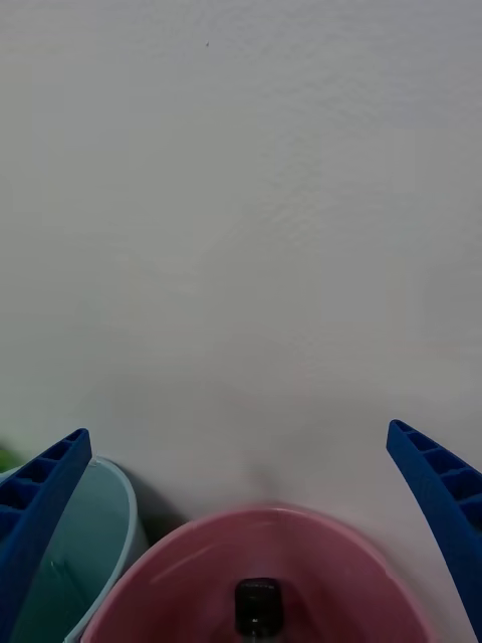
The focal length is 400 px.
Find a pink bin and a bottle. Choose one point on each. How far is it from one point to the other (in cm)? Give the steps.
Pink bin: at (326, 579), depth ~ 23.6 cm
Bottle: at (258, 610), depth ~ 24.3 cm
Offset across the image ~ 4.8 cm
Depth offset = 24.3 - 23.6 = 0.7 cm
Distance = sqrt(offset across the image**2 + depth offset**2) = sqrt(4.8**2 + 0.7**2) = 4.9 cm
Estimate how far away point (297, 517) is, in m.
0.230
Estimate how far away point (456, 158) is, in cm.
12.7
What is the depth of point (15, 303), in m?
0.260
